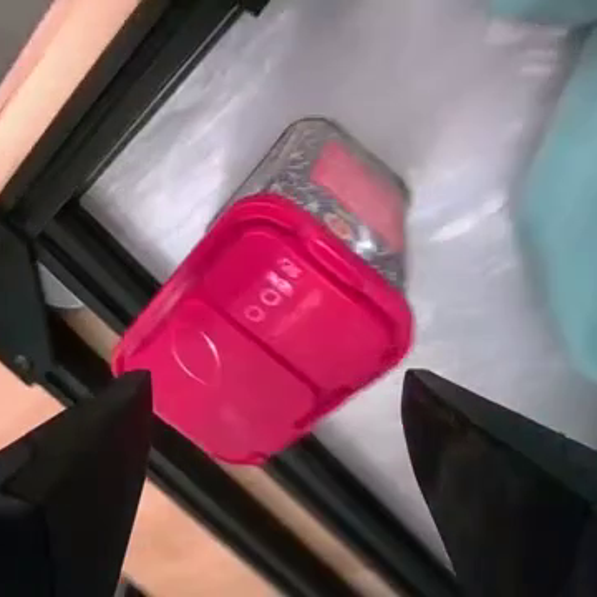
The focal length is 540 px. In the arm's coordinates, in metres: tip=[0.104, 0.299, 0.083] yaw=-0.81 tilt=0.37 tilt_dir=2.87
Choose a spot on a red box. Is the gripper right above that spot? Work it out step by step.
Red box: at (271, 324)
Where the gripper would land: (287, 387)
Offset right in the picture ≈ -0.004 m
Offset up in the picture ≈ 0.015 m
Picture right, in the arm's axes = (cos(yaw), sin(yaw)) = (cos(-0.81), sin(-0.81)) = (0.689, -0.724)
Picture up, in the arm's axes = (-sin(yaw), cos(yaw)) = (0.724, 0.689)
Move = offset right · picture right + offset up · picture up = -0.004 · (0.689, -0.724) + 0.015 · (0.724, 0.689) = (0.008, 0.013) m
New position = tip + move = (0.104, 0.299) + (0.008, 0.013) = (0.112, 0.312) m
Length of the move = √(0.008² + 0.013²) = 0.015 m
Lined up (within 0.02 m)? 0.015 < 0.02, so yes
